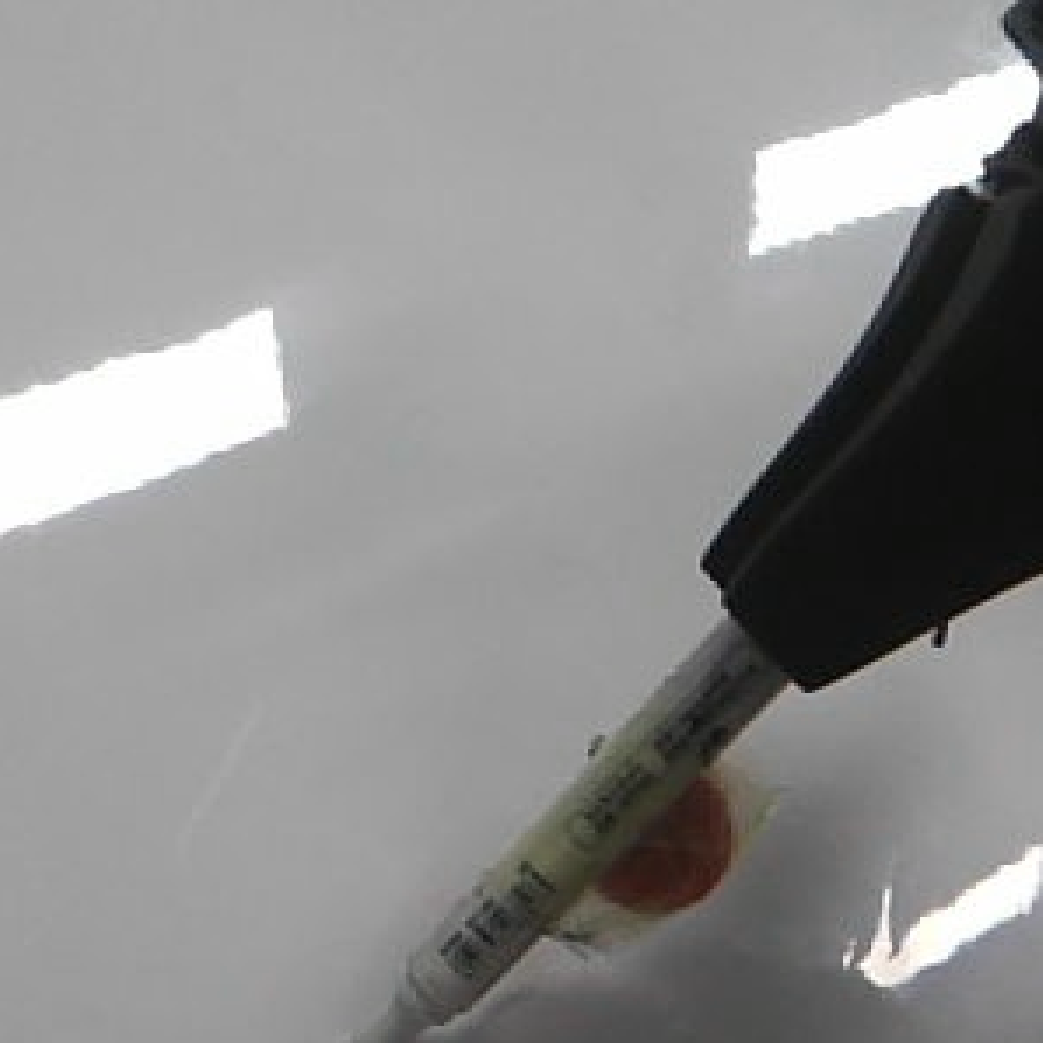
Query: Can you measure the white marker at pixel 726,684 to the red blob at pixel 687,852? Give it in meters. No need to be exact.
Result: 0.03 meters
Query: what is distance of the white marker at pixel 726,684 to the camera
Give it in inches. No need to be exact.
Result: 10 inches
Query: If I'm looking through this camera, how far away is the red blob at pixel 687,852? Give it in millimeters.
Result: 283 millimeters
